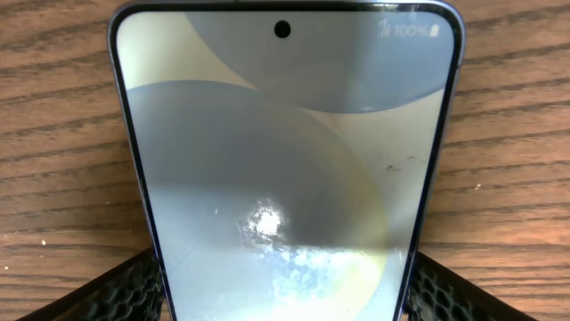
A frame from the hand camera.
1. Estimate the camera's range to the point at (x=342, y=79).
It's roughly 69 mm from the lens.
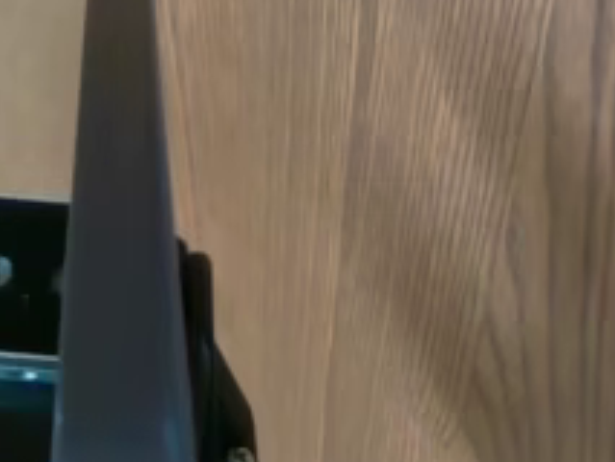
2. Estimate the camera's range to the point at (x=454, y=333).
It's roughly 457 mm from the lens.
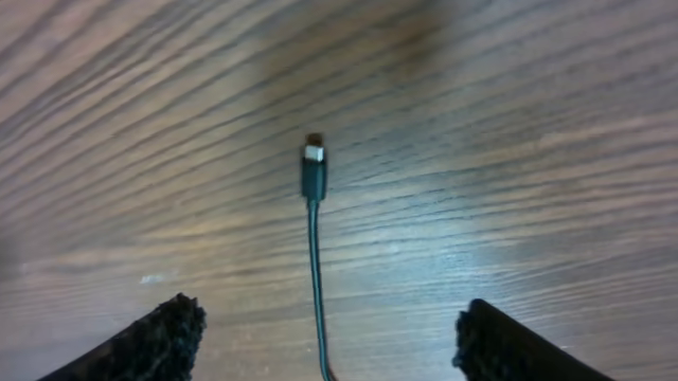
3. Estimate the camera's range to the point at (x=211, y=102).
It's roughly 155 mm from the lens.
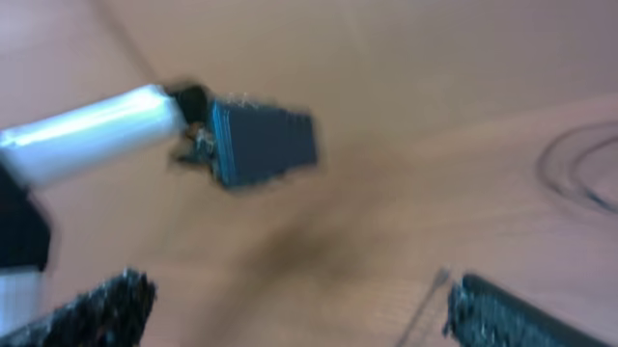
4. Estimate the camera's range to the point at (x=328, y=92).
It's roughly 689 mm from the lens.
